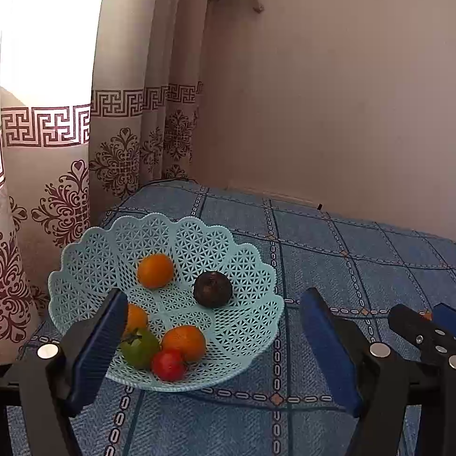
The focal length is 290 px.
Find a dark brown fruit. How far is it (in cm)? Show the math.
Location: (213, 289)
Endpoints: (193, 289), (232, 289)
Span in the image = 232 - 193 = 39 px
True span ≈ 4.0 cm
Distance from the camera = focal length · true span / span in the image = 290 · 4.0 / 39 = 29.7 cm
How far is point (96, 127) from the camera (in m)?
0.482
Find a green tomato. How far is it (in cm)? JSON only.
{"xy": [140, 344], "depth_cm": 20.9}
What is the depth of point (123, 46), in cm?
41.7
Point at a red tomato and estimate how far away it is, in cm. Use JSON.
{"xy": [168, 365], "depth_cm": 19.6}
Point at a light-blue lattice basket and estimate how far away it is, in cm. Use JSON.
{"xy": [239, 332], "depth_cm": 26.3}
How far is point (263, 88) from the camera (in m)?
1.026
